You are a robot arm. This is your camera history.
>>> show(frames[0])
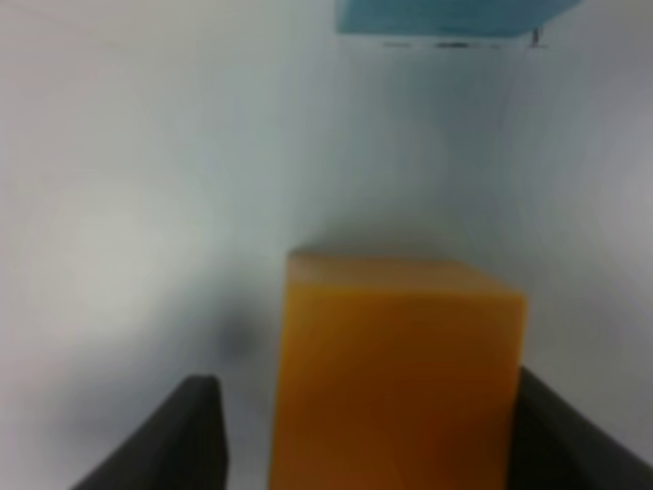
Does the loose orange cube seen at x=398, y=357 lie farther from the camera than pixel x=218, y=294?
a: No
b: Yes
a
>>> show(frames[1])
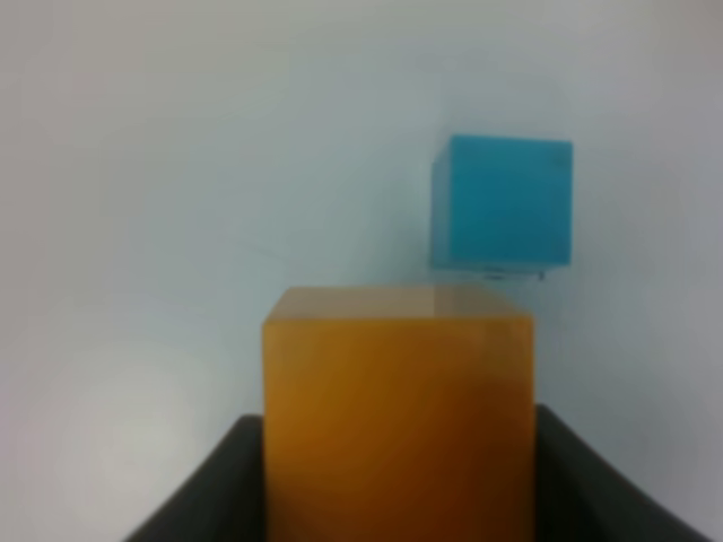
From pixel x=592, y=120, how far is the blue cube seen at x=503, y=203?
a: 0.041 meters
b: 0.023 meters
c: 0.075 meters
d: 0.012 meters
c
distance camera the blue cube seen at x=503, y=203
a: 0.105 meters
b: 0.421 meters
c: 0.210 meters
c
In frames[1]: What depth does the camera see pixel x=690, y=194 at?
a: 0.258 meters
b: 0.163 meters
a
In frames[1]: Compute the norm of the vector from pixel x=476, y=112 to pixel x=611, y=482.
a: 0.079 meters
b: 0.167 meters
b
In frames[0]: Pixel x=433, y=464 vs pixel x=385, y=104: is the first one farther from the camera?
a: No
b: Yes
a
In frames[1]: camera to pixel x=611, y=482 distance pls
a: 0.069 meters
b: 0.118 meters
b
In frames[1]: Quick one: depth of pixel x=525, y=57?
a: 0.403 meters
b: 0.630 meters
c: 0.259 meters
c
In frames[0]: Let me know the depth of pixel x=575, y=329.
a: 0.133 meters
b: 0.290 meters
a
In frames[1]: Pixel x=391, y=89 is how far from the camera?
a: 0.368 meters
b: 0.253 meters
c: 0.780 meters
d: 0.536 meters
b
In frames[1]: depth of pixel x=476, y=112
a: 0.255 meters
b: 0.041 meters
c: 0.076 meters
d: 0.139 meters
a
